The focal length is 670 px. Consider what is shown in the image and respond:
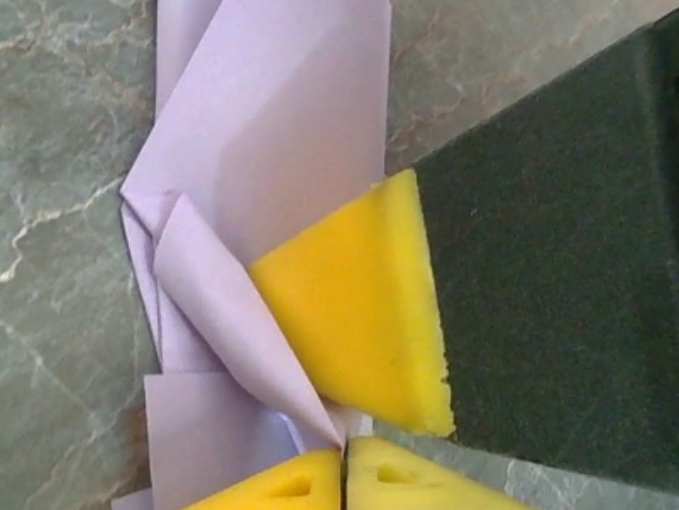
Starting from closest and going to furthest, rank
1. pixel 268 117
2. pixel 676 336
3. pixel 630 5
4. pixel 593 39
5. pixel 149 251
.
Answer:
pixel 676 336, pixel 149 251, pixel 268 117, pixel 593 39, pixel 630 5

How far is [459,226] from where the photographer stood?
83 millimetres

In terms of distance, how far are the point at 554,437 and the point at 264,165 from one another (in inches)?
2.79

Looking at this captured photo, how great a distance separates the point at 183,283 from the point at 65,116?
3.3 centimetres

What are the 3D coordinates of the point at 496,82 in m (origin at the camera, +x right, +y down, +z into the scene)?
(0.047, -0.051, 0.195)

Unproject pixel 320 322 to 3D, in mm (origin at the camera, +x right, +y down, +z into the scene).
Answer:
(-3, 9, 93)

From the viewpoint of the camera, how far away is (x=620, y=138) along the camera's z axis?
0.080 m

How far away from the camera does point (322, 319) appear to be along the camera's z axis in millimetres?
93

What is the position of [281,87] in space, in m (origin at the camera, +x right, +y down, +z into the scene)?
(-0.011, -0.033, 0.131)

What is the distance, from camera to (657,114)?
0.080 m

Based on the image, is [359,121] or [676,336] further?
[359,121]

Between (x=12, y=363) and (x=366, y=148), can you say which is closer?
(x=12, y=363)

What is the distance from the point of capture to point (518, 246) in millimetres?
82

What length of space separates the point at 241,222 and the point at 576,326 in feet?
0.200

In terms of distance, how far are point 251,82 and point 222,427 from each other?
64 millimetres

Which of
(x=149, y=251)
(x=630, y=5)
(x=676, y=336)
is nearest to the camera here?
(x=676, y=336)

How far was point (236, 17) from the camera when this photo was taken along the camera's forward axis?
0.415 ft

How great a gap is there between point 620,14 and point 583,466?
0.858 ft

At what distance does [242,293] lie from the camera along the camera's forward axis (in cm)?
10.2

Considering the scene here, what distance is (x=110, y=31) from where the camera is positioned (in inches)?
4.56

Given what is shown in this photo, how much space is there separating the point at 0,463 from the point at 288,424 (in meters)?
0.042

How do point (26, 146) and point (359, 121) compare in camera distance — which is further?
point (359, 121)

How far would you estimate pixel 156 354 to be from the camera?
101mm
